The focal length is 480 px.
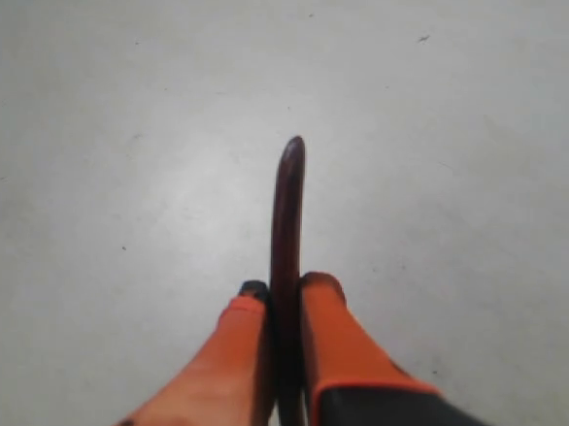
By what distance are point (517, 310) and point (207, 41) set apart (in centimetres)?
26.8

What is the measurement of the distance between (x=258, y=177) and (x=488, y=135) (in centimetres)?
12.7

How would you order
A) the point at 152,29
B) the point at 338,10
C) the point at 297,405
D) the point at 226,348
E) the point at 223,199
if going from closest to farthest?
the point at 226,348 < the point at 297,405 < the point at 223,199 < the point at 338,10 < the point at 152,29

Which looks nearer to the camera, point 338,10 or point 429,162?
point 429,162

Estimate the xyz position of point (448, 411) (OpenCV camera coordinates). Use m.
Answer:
(0.022, 0.027, 0.067)

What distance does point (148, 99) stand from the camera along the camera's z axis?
0.34m

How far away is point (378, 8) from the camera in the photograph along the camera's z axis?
0.32 metres

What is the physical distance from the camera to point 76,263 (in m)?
0.29

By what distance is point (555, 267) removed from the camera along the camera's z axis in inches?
8.46

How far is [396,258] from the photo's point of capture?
23.6cm

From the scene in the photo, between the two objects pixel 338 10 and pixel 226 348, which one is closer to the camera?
pixel 226 348

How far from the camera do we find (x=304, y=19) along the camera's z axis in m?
0.33

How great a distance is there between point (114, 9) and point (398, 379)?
414mm

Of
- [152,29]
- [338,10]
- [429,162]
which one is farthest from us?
[152,29]

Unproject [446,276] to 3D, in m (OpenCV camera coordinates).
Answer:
(0.075, 0.029, 0.226)

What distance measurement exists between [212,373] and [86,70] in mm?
356

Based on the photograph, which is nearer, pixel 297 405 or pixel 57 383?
pixel 297 405

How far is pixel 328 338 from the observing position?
0.09 metres

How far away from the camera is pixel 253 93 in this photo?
31.2 cm

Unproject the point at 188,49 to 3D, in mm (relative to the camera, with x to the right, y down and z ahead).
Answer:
(-71, -121, 350)

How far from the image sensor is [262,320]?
0.329ft

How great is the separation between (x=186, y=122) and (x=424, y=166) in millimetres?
157

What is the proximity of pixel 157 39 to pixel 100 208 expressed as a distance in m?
0.15
